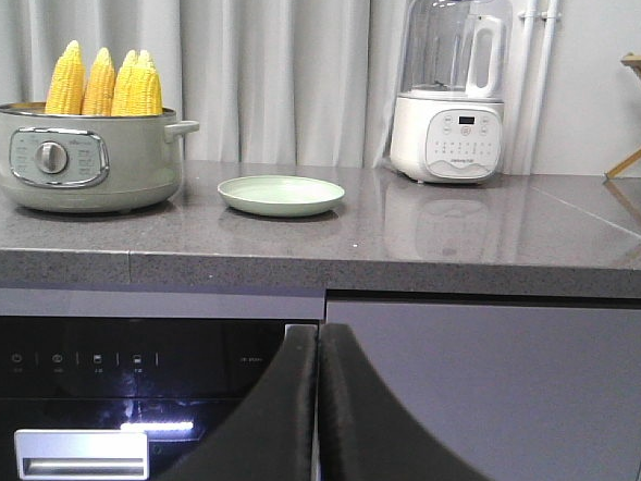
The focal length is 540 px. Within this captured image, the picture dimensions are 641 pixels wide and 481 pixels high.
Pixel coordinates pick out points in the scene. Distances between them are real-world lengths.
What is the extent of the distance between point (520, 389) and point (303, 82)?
0.781 metres

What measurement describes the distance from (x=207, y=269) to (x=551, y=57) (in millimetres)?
969

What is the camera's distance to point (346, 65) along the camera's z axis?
1164 mm

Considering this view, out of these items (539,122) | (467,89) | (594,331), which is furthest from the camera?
(539,122)

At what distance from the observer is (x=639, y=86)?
123.6cm

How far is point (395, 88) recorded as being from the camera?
1.184 m

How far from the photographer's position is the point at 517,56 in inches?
47.05

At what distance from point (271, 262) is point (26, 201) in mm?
342

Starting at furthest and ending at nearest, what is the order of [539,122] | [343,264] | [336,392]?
[539,122], [343,264], [336,392]

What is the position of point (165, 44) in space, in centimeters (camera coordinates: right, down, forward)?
(-32.2, -41.0, 113.1)

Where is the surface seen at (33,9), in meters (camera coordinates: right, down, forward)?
(-0.577, -0.465, 1.091)

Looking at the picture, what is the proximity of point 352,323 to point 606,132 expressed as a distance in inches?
36.90

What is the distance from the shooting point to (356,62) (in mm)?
1167

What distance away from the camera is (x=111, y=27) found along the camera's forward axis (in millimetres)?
1120

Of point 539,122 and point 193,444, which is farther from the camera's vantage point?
point 539,122

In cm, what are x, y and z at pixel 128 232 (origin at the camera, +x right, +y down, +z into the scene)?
(-23.9, -1.0, 68.1)

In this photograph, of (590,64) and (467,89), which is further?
(590,64)

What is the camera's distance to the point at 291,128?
1.202 m

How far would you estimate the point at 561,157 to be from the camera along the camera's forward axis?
1.266 m

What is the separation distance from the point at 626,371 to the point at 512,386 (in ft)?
0.496

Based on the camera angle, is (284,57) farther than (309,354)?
Yes

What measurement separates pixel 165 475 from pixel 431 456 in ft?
0.109

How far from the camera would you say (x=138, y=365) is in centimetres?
67.2
